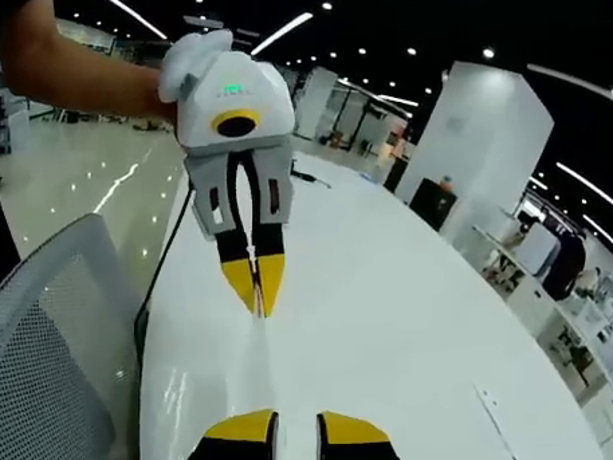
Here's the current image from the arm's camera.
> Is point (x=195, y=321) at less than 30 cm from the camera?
no
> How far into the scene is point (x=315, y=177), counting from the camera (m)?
I'd say 1.279 m.
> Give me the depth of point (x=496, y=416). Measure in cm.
Looks like 37.8 cm.
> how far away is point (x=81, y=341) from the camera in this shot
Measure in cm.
The depth is 21.5 cm.
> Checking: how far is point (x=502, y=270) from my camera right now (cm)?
Depth: 336.6 cm.
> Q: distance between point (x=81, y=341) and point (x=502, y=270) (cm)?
Roughly 439.9 cm in a straight line.
